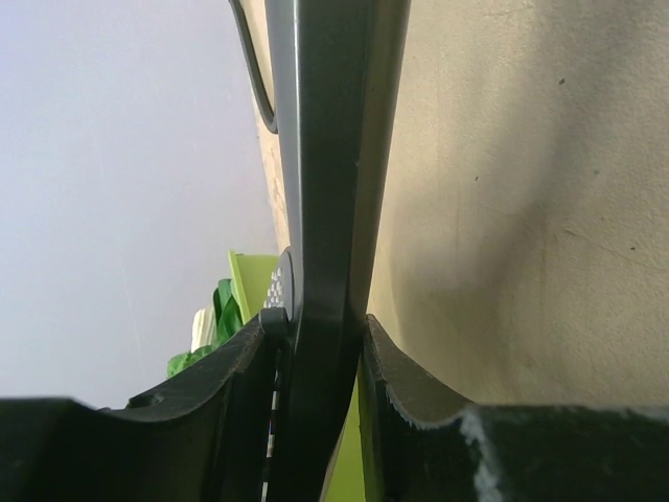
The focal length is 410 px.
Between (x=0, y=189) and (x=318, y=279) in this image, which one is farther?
(x=0, y=189)

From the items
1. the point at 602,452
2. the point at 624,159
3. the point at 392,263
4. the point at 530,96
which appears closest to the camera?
the point at 602,452

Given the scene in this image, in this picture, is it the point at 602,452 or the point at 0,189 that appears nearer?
the point at 602,452

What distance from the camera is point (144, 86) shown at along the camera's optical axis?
1.962 feet

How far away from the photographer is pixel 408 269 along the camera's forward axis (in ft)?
0.680

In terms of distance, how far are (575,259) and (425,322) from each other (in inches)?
3.88

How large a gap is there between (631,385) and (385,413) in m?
0.073

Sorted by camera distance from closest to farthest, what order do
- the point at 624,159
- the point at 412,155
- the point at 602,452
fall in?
the point at 602,452
the point at 624,159
the point at 412,155

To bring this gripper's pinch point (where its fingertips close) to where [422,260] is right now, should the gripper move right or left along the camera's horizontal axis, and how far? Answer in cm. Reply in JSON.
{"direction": "right", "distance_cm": 4.6}

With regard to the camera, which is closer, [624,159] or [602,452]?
[602,452]

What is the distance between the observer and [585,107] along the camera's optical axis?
0.098 meters

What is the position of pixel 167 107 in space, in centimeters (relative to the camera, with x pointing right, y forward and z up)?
(-26.1, 60.8, 22.1)

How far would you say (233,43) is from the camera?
2.070 feet

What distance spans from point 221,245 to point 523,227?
56.9cm

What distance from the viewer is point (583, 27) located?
9.5cm

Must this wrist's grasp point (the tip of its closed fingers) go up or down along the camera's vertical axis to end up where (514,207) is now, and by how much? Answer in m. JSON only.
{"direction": "up", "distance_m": 0.039}

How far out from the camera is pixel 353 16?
0.060 meters

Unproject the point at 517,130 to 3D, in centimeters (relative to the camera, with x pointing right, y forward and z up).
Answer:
(5.2, 12.0, 3.7)

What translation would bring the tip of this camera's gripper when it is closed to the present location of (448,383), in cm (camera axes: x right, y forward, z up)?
(5.8, 3.9, -3.5)

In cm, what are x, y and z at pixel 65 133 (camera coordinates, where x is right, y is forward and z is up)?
(-39.1, 57.1, 17.1)

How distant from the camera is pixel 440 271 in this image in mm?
177

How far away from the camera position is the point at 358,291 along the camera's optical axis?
0.099 metres

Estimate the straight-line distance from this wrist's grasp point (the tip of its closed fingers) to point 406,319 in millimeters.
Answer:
85

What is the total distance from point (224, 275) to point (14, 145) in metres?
0.333

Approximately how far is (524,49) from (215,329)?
419 millimetres

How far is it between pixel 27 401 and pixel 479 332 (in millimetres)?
148

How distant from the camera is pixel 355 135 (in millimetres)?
72
